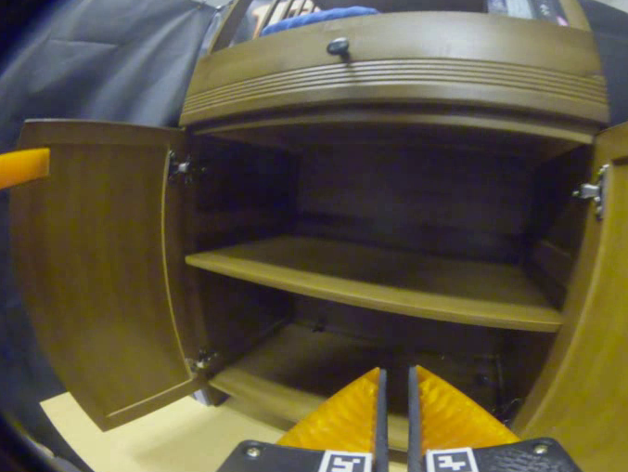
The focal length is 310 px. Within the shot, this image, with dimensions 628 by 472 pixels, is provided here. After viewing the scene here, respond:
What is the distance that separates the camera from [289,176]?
666 millimetres

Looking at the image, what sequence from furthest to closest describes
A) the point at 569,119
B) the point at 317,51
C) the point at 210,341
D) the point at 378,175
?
the point at 378,175 > the point at 210,341 > the point at 317,51 > the point at 569,119

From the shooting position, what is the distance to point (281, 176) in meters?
0.641

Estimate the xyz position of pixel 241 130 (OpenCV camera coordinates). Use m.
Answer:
(-0.109, -0.165, 0.386)

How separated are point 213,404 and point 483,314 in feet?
1.906

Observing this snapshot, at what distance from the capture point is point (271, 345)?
64.1 cm

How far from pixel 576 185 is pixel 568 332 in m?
0.185

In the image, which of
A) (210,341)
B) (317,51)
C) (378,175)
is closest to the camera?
(317,51)

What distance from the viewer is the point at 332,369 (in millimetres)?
559

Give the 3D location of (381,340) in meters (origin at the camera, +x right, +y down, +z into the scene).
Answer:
(0.157, 0.294, 0.675)

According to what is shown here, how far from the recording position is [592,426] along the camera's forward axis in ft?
0.316

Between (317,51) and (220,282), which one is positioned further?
(220,282)

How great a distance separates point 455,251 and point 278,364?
0.458 meters

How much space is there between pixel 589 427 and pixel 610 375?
0.178 feet

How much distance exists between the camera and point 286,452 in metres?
0.068

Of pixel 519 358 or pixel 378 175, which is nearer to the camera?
pixel 519 358

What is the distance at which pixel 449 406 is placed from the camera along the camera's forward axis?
0.089 metres

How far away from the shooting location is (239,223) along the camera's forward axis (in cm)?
54.9

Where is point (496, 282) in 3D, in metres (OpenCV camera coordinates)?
(0.251, 0.074, 0.347)

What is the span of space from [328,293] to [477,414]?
0.247 metres

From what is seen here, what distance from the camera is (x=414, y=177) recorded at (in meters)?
0.557

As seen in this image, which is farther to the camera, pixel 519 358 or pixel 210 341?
pixel 210 341

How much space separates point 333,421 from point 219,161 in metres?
0.478
